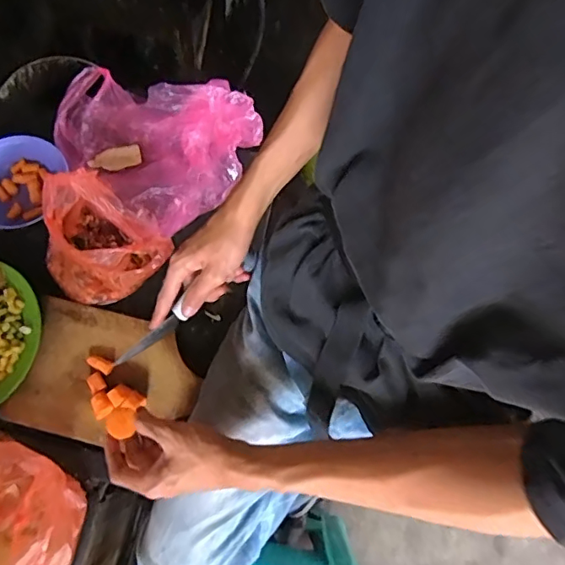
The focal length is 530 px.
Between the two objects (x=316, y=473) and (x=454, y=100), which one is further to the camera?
(x=316, y=473)

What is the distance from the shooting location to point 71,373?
0.671 meters

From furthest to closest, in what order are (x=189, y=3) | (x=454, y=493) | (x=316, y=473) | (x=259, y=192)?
(x=189, y=3)
(x=259, y=192)
(x=316, y=473)
(x=454, y=493)

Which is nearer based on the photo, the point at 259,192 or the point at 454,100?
the point at 454,100

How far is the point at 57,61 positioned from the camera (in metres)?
1.289

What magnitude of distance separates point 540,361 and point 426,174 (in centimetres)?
12.1

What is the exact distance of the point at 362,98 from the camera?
1.152ft

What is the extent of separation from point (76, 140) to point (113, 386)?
0.374 m

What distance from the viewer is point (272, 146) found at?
51.2 cm

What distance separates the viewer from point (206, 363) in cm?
71.7

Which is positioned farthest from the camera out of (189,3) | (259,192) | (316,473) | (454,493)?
(189,3)

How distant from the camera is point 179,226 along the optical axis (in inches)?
28.70

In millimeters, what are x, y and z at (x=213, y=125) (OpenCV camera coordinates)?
(-103, -232, 753)

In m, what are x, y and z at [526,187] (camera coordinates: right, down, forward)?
(0.116, -0.047, 0.263)

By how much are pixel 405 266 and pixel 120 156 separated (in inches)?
22.45

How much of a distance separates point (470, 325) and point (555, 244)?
0.312 ft

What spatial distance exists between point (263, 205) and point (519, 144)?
32.7cm

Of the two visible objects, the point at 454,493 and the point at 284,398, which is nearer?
the point at 454,493

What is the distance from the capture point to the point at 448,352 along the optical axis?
15.08 inches

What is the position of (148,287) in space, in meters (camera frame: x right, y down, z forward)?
(-0.186, 0.005, 0.713)

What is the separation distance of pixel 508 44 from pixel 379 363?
0.288 meters

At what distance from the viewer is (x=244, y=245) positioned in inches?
21.81

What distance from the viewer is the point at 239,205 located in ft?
1.745
